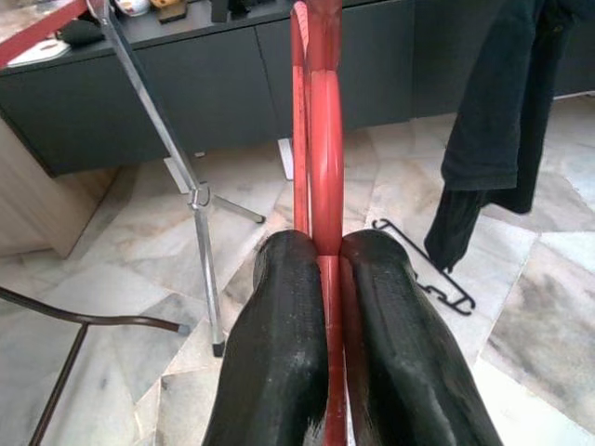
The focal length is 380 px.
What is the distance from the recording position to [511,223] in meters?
1.004

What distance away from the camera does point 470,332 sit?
0.817 m

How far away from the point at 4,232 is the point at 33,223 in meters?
0.105

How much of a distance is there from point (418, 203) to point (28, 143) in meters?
1.158

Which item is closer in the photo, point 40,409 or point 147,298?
point 40,409

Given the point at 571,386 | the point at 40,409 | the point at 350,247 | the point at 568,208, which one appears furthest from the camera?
the point at 568,208

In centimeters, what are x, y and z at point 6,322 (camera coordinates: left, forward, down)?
(82.6, 105.4, 28.1)

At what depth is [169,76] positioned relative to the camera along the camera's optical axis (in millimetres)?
964

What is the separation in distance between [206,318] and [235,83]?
1.987 ft

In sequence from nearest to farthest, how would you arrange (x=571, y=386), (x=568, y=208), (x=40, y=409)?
(x=571, y=386) < (x=40, y=409) < (x=568, y=208)

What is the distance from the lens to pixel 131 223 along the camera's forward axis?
1.280 m

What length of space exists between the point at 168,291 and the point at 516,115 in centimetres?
90.8

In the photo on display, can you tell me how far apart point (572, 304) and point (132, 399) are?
3.244ft

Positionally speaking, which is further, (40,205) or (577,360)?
(40,205)

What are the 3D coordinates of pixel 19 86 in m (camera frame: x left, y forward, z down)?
(0.736, 0.980, -0.352)

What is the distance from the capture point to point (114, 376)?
0.881m

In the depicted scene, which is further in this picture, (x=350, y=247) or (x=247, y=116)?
(x=247, y=116)

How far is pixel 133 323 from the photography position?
87.4cm

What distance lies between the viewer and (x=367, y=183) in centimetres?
121.6

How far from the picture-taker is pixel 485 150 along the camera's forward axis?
504 mm

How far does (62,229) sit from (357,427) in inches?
53.84

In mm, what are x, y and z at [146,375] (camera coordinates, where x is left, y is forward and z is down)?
(359, 869, 354)

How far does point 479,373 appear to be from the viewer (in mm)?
756
